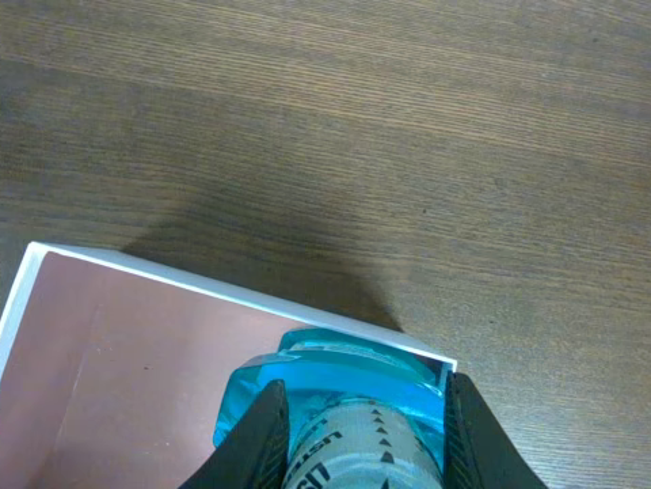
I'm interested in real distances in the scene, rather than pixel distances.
The point at <243, 197> from the point at <58, 250>, distance? 11.6 cm
So which is further, the point at <243, 197> or the point at <58, 250>? the point at <243, 197>
What distance separates the point at <465, 103> from the camera? 30.2 cm
What is the direct line distance between the point at <465, 103> and the point at <554, 79>? 7.1 cm
Tell me the distance from the camera to the point at <240, 112>. 29.0 cm
how far away is the point at <640, 137> from the camera in this shot 31.1 cm
what is distance between the point at <262, 71> and the point at <240, 112> 3.1 cm
